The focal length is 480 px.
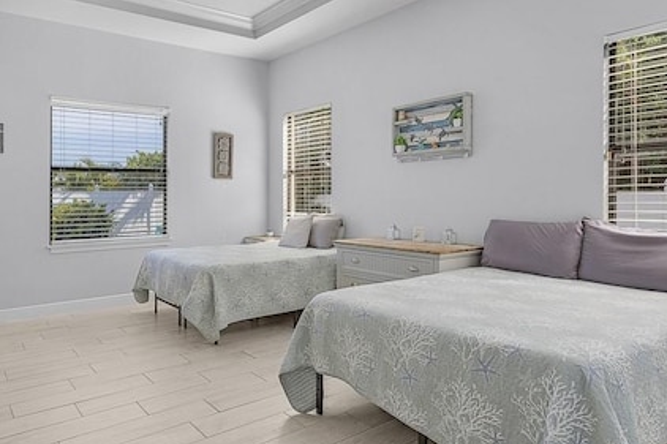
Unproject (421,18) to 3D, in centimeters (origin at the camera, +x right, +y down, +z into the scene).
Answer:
(76, -182, 432)

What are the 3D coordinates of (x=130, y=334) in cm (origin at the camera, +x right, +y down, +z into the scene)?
(-173, 95, 391)

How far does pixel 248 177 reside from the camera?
597cm

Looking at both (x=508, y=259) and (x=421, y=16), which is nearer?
(x=508, y=259)

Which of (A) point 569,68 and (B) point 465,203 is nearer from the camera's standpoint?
(A) point 569,68

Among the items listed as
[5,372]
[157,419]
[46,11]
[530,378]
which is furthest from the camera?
[46,11]

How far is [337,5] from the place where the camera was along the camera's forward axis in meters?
4.33

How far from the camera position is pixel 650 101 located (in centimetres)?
319

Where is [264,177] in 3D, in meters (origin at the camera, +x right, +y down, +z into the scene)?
(-0.91, -0.58, 6.15)

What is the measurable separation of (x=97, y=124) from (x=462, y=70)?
141 inches

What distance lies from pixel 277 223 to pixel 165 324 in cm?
219

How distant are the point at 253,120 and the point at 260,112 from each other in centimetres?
15

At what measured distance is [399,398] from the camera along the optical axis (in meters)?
2.14

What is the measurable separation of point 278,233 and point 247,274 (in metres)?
2.13

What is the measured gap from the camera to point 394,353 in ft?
7.08

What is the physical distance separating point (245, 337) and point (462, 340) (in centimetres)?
247

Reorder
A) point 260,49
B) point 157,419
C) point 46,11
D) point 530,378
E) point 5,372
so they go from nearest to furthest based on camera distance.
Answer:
1. point 530,378
2. point 157,419
3. point 5,372
4. point 46,11
5. point 260,49

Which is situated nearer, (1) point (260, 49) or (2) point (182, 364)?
(2) point (182, 364)

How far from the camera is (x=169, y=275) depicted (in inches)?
159

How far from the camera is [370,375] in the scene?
2264 mm

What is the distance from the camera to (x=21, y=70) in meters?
4.10

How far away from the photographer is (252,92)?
593cm

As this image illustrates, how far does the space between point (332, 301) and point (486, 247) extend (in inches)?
63.7
